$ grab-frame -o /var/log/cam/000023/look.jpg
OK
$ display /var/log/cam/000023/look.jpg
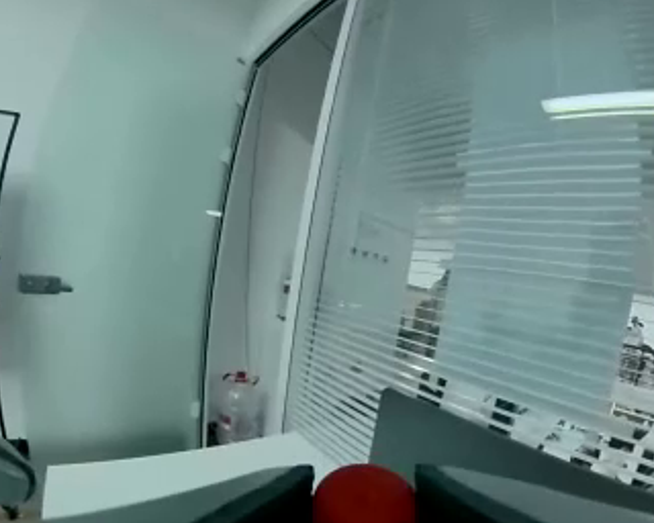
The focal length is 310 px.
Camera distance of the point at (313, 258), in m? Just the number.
0.87

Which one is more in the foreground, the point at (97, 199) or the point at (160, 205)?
point at (97, 199)

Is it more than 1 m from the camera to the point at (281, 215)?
Yes.

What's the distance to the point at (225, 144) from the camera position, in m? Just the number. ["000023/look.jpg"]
1.66

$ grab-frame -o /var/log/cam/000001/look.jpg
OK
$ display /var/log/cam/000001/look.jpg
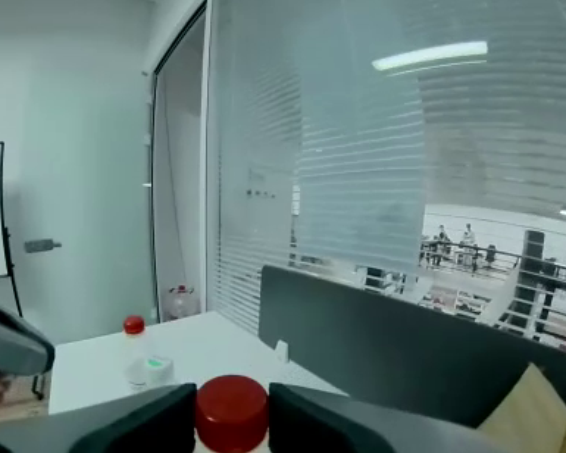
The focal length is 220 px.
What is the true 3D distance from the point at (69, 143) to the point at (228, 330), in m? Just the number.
1.58

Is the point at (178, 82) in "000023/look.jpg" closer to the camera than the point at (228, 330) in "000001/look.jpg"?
No.

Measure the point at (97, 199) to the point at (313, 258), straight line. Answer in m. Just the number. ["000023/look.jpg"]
1.11

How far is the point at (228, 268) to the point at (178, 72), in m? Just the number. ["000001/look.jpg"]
2.19

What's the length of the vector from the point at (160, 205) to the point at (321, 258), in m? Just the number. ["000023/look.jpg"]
1.02

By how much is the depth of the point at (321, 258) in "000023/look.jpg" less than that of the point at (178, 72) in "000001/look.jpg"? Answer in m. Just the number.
1.05

